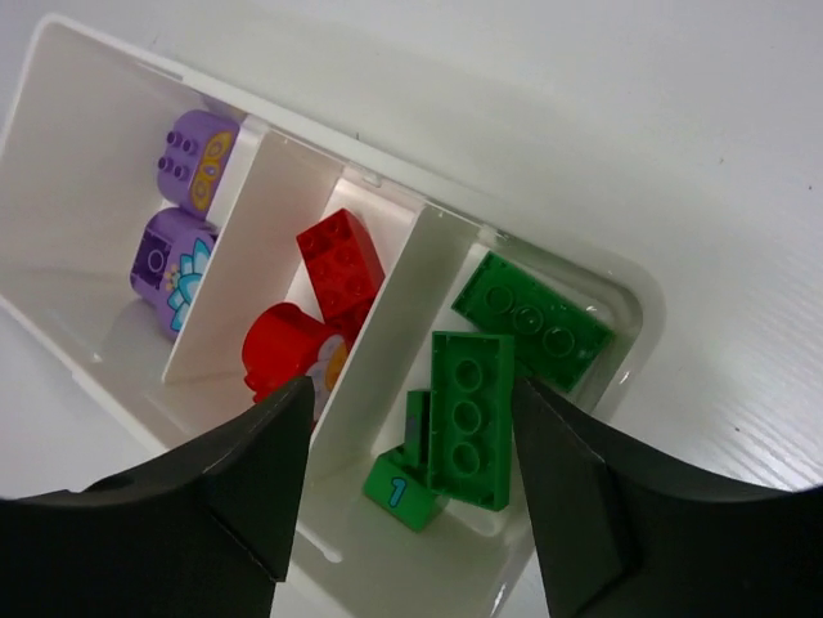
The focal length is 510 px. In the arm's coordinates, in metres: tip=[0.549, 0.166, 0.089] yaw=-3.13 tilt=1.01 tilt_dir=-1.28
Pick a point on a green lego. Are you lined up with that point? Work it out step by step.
Green lego: pixel (472, 363)
Going straight down, the gripper lands at: (467, 382)
Offset right in the image ≈ 0.002 m
Offset up in the image ≈ 0.008 m
Image right, in the arm's axes = (cos(yaw), sin(yaw)) = (cos(-3.13), sin(-3.13)) = (-1.000, -0.012)
Image up, in the arm's axes = (-sin(yaw), cos(yaw)) = (0.012, -1.000)
Move = offset right · image right + offset up · image up = 0.002 · (-1.000, -0.012) + 0.008 · (0.012, -1.000) = (-0.002, -0.008) m
Goal = tip + move = (0.549, 0.166) + (-0.002, -0.008) = (0.547, 0.158) m
Distance to move = √((-0.002)² + (-0.008)²) = 0.008 m
Lined up (within 0.02 m)? 0.008 < 0.02, so yes
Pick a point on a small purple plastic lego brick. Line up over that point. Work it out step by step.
Small purple plastic lego brick: pixel (201, 138)
Going straight down, the gripper lands at: (467, 382)
Offset right in the image ≈ -0.169 m
Offset up in the image ≈ 0.141 m
Image right, in the arm's axes = (cos(yaw), sin(yaw)) = (cos(-3.13), sin(-3.13)) = (-1.000, -0.012)
Image up, in the arm's axes = (-sin(yaw), cos(yaw)) = (0.012, -1.000)
Move = offset right · image right + offset up · image up = -0.169 · (-1.000, -0.012) + 0.141 · (0.012, -1.000) = (0.171, -0.139) m
Goal = tip + move = (0.549, 0.166) + (0.171, -0.139) = (0.720, 0.027) m
Distance to move = √(0.171² + (-0.139)²) = 0.220 m
Lined up already (within 0.02 m)? 0.220 ≥ 0.02, so no
